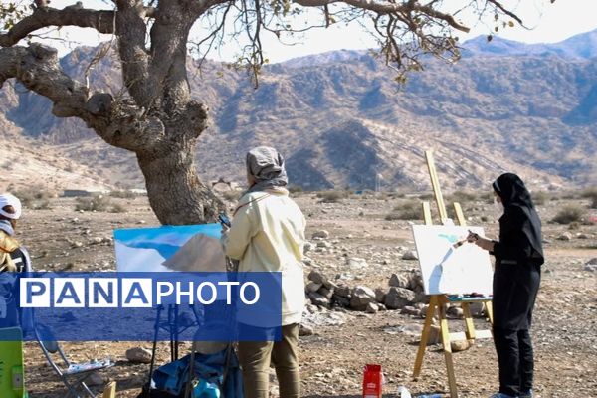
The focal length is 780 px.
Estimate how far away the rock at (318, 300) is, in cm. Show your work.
Opposite edges: (308, 294), (329, 305)
True size ≈ 32.2 cm
Size in pixels = √((329 - 308)² + (305 - 294)²) = 24 px
Depth = focal length · true size / size in pixels = 780 · 32.2 / 24 = 1046.5 cm
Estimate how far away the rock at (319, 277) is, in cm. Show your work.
Opposite edges: (307, 275), (327, 279)
True size ≈ 28.1 cm
Size in pixels = √((327 - 307)² + (279 - 275)²) = 20 px
Depth = focal length · true size / size in pixels = 780 · 28.1 / 20 = 1095.9 cm
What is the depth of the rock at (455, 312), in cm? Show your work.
Opposite edges: (446, 312), (463, 312)
True size ≈ 21.4 cm
Size in pixels = 463 - 446 = 17 px
Depth = focal length · true size / size in pixels = 780 · 21.4 / 17 = 981.9 cm
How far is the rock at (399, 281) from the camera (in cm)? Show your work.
Opposite edges: (388, 279), (410, 281)
True size ≈ 31.2 cm
Size in pixels = √((410 - 388)² + (281 - 279)²) = 22 px
Depth = focal length · true size / size in pixels = 780 · 31.2 / 22 = 1106.2 cm
